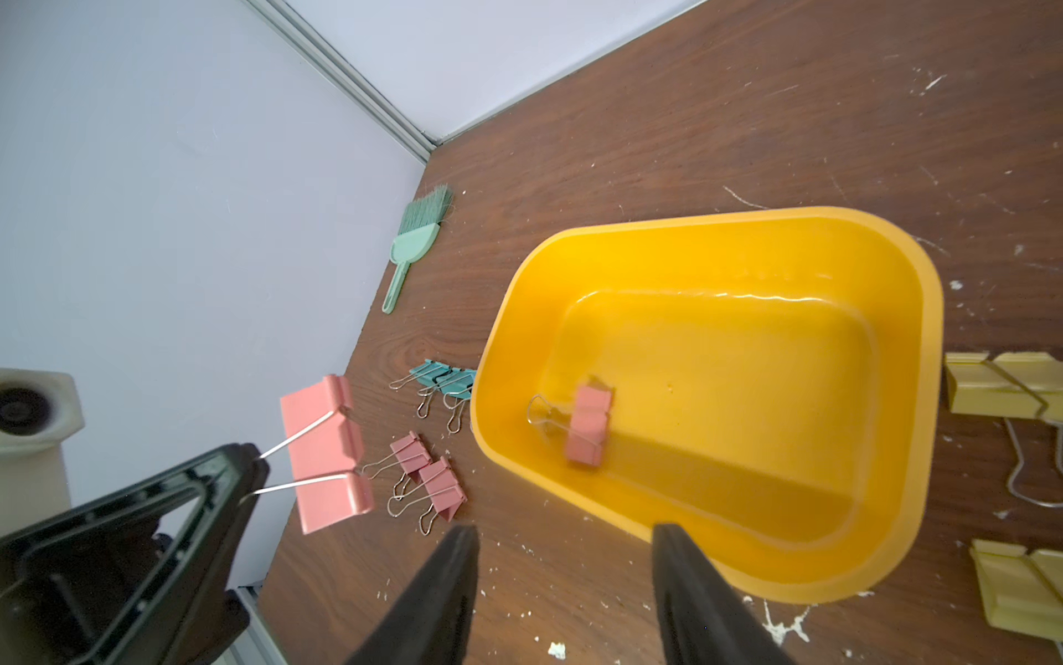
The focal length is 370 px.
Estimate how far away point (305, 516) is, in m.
0.136
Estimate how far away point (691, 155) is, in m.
0.335
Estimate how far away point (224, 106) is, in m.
0.520
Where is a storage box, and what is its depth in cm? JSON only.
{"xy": [921, 356], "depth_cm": 14.0}
